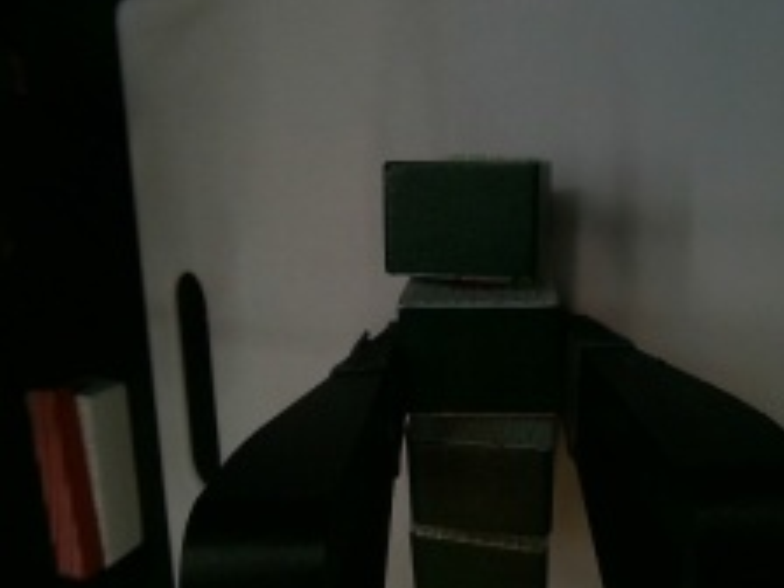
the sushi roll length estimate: 3.7 centimetres
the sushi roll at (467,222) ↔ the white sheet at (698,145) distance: 7.6 centimetres
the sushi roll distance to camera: 12.5 centimetres
